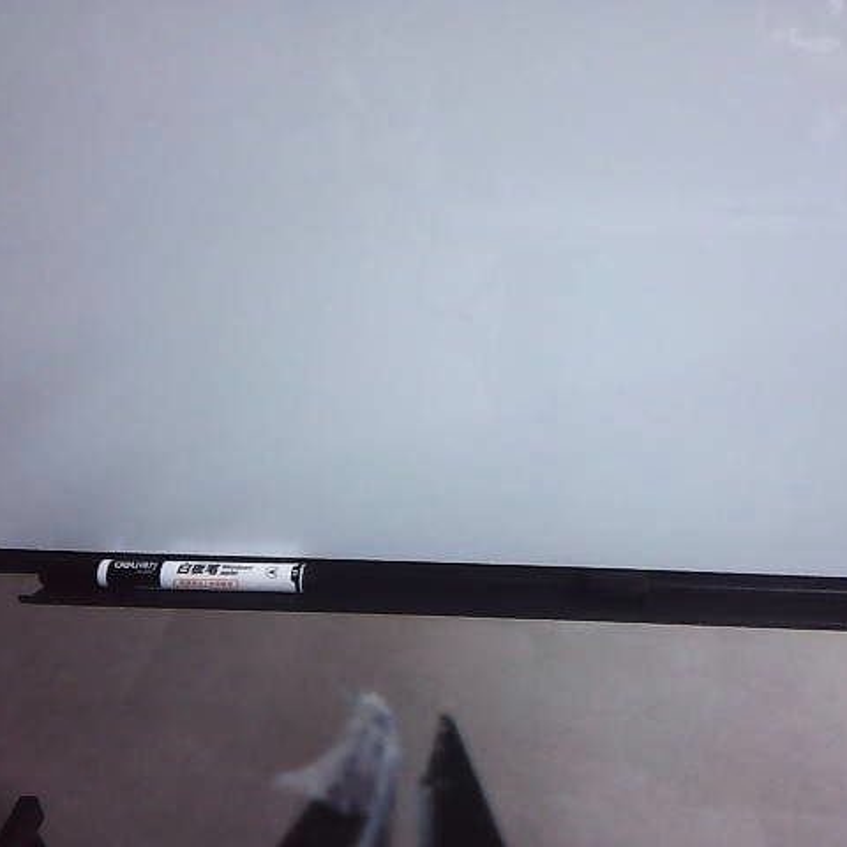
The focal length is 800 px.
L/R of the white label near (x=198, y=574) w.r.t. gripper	Left
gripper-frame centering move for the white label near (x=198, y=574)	Left: 6 inches, down: 8 inches
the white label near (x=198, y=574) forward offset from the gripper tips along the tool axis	11 inches
